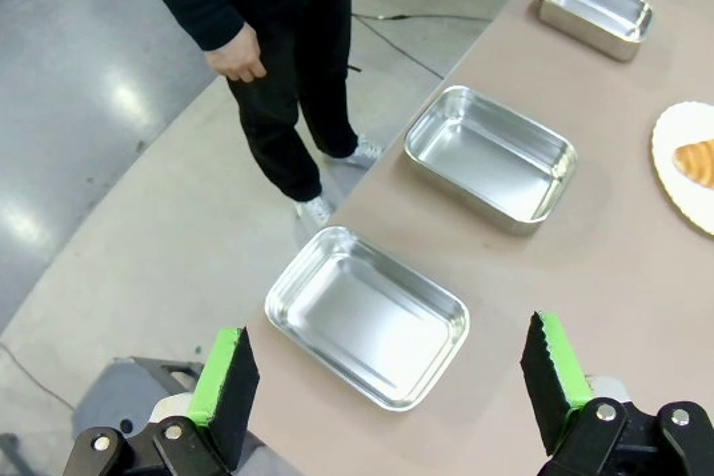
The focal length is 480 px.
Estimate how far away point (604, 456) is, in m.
0.07
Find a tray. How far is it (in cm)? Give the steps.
Location: (368, 315)
Edge pixels: (330, 367), (403, 265)
Size in pixels = sqrt((403 - 330)^2 + (367 - 265)^2) = 125 px
Real size: about 12.9 cm
Depth = focal length * real size / size in pixels = 480 * 12.9 / 125 = 49.5 cm
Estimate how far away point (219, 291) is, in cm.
150.1
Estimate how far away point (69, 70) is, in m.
2.06
